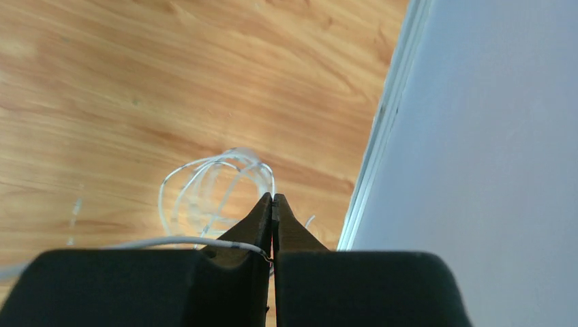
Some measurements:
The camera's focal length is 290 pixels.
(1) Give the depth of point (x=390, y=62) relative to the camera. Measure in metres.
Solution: 0.380 metres
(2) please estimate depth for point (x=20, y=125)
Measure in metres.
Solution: 0.227 metres
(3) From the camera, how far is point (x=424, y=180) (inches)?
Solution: 15.1 inches
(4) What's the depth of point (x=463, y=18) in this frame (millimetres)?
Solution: 394 millimetres
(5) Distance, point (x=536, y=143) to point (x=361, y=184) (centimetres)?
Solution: 19.0 centimetres
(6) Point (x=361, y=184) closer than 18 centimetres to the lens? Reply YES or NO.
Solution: NO
